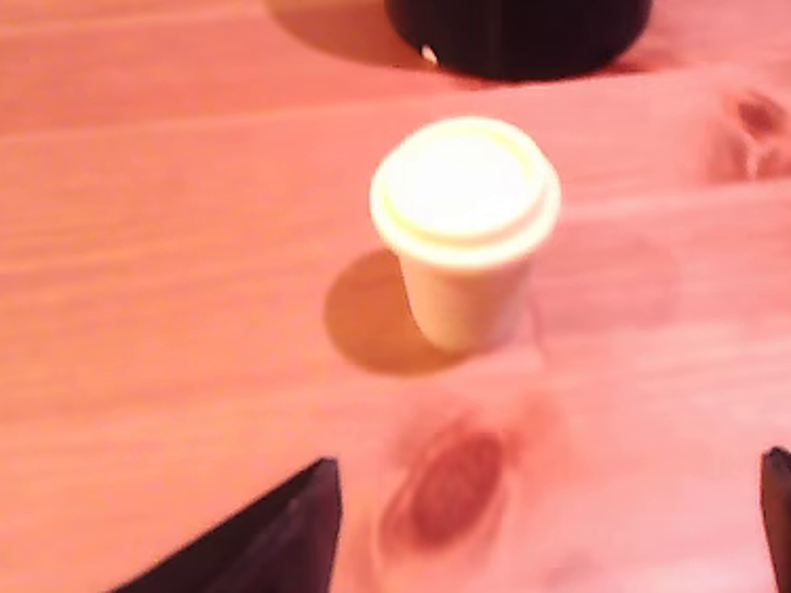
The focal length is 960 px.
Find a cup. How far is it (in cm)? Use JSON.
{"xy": [467, 199], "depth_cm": 17.4}
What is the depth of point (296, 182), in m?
0.236
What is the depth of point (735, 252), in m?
0.222
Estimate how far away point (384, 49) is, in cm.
27.1
